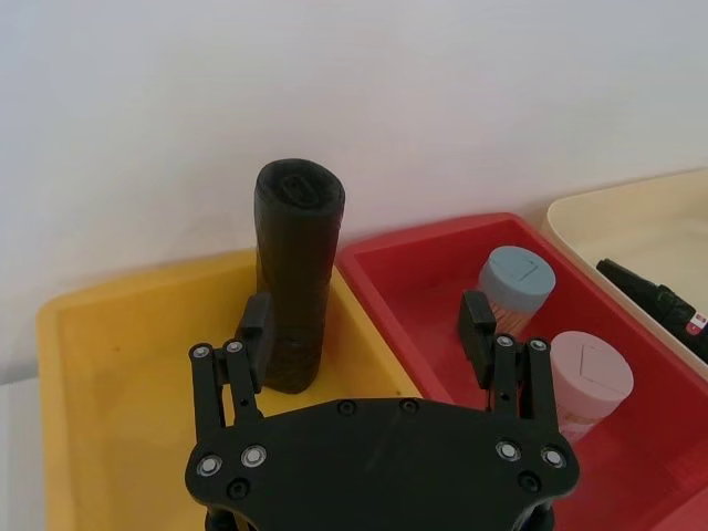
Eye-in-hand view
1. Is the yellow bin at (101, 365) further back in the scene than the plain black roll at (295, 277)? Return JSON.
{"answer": true}
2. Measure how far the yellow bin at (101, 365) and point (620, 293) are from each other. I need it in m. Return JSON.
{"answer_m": 0.377}
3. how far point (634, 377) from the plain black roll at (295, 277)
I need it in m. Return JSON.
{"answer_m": 0.262}
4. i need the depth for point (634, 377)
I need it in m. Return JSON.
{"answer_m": 0.315}
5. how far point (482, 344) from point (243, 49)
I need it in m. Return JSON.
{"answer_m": 0.183}
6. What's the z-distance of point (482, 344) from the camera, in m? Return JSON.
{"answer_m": 0.155}
